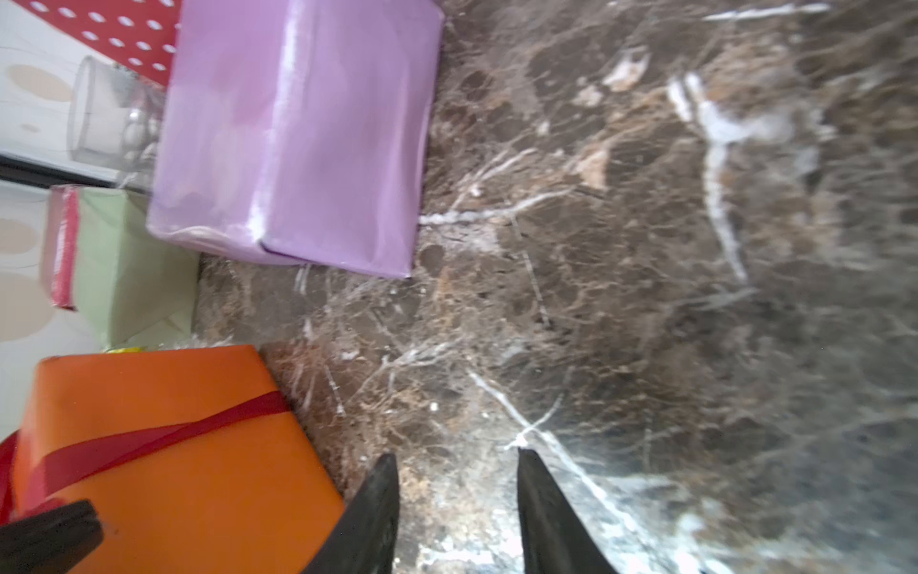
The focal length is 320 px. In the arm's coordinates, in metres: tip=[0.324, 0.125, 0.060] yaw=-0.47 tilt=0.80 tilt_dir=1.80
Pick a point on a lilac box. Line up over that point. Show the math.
Lilac box: pixel (291, 158)
Spot straight below the gripper: (524, 425)
Error right in the image: about -0.056 m
Error up in the image: about 0.095 m
Image right, in the arm's axes = (cos(yaw), sin(yaw)) = (cos(-0.47), sin(-0.47)) = (0.892, -0.453)
Image up, in the arm's axes = (-sin(yaw), cos(yaw)) = (0.453, 0.892)
Move = error right * image right + error up * image up = -0.056 * (0.892, -0.453) + 0.095 * (0.453, 0.892) = (-0.007, 0.110) m
New position = tip + move = (0.324, 0.125) + (-0.007, 0.110) = (0.317, 0.235) m
Length of the move = sqrt((-0.007)^2 + 0.110^2) = 0.110 m
Lined up to begin with (within 0.02 m)? 0.110 >= 0.02, so no
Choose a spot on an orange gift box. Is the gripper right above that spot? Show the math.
Orange gift box: pixel (167, 435)
Spot straight below the gripper: (524, 425)
Error right in the image: about -0.169 m
Error up in the image: about -0.015 m
Image right, in the arm's axes = (cos(yaw), sin(yaw)) = (cos(-0.47), sin(-0.47)) = (0.892, -0.453)
Image up, in the arm's axes = (-sin(yaw), cos(yaw)) = (0.453, 0.892)
Move = error right * image right + error up * image up = -0.169 * (0.892, -0.453) + (-0.015) * (0.453, 0.892) = (-0.158, 0.063) m
New position = tip + move = (0.324, 0.125) + (-0.158, 0.063) = (0.166, 0.188) m
Length of the move = sqrt((-0.158)^2 + 0.063^2) = 0.170 m
Lined up (within 0.02 m)? 0.170 >= 0.02, so no
